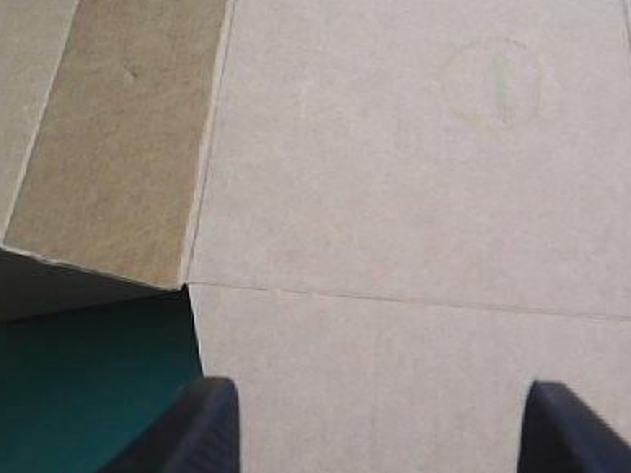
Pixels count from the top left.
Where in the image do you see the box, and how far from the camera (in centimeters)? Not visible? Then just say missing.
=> (x=421, y=116), 34.3 centimeters
